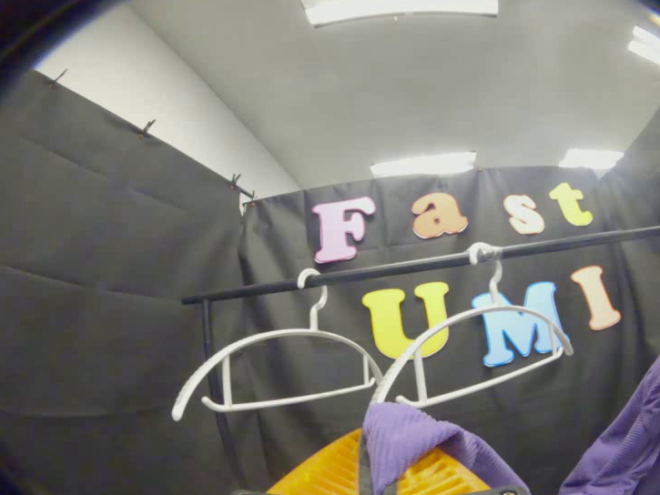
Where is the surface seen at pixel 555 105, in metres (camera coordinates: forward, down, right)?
(1.674, -1.522, 1.870)

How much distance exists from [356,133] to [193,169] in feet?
5.810

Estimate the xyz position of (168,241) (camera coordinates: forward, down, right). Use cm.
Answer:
(94.6, -3.9, -58.8)

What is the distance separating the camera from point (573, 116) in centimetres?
170.5

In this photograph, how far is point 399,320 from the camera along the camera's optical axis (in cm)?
97.3

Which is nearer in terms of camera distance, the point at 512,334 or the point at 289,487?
the point at 289,487

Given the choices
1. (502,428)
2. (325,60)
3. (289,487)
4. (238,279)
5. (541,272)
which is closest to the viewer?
(289,487)

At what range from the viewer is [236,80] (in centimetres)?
174.9

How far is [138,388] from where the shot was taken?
61.9 centimetres

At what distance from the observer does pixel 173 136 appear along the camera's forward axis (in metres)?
1.255

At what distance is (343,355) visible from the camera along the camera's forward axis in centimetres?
91.7

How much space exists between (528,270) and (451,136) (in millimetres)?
2106

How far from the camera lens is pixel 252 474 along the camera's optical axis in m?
0.708

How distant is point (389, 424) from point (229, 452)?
0.461 meters

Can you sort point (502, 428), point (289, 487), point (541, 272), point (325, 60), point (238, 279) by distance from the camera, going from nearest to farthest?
1. point (289, 487)
2. point (502, 428)
3. point (541, 272)
4. point (238, 279)
5. point (325, 60)

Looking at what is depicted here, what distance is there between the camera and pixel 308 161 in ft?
9.367

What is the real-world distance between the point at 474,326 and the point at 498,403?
1.021 feet

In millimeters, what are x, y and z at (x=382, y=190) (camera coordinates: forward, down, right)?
(1272, -294, 231)

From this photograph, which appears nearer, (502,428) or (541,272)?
(502,428)

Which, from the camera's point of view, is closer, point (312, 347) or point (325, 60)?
point (312, 347)

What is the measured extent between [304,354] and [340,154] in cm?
236.8

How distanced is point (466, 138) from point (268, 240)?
2.259m

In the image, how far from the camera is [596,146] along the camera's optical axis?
1913 millimetres
